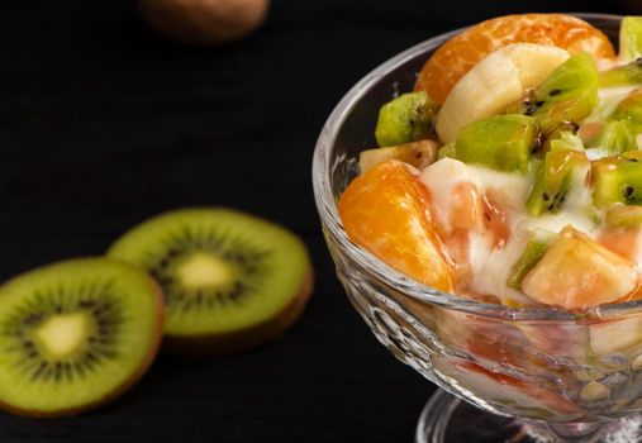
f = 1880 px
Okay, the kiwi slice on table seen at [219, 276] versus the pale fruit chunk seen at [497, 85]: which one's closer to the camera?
The pale fruit chunk.
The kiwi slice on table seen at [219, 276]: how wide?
About 4.9 cm.
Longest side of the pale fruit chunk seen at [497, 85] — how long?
About 2.9 cm.
